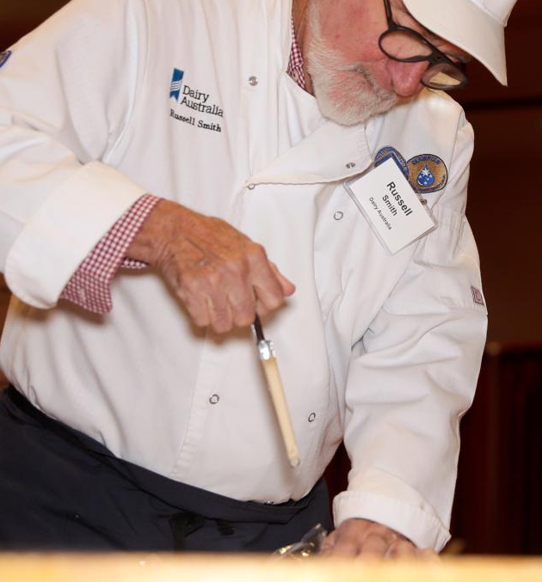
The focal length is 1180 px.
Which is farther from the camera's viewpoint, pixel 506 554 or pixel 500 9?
pixel 506 554

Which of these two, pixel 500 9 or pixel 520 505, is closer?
pixel 500 9

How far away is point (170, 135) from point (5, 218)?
310 millimetres

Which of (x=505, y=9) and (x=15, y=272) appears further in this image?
(x=505, y=9)

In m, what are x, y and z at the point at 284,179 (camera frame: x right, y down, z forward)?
(0.02, -0.15, 1.55)

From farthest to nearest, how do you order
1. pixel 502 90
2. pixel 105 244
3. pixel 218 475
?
pixel 502 90 → pixel 218 475 → pixel 105 244

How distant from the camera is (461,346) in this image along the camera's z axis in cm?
165

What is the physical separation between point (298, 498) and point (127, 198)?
55cm

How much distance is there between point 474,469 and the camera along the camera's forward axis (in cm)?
691

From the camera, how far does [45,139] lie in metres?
1.32

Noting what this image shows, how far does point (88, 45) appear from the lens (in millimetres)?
1428

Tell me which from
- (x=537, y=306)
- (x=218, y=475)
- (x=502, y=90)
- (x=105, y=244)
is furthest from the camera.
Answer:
(x=537, y=306)

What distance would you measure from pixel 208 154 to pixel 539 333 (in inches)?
241

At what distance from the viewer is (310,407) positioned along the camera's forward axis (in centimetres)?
155

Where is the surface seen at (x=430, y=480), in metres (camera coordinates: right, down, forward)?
(0.20, 0.24, 1.52)

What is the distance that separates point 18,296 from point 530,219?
21.5 feet

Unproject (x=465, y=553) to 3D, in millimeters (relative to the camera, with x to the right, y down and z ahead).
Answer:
(1138, 1539, 6990)

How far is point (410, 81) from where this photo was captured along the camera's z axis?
1.56 meters

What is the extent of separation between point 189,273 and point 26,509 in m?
0.44

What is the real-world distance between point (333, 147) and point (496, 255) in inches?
240

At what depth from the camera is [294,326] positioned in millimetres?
1536

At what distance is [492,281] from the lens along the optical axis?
24.8 ft

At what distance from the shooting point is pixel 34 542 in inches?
57.9
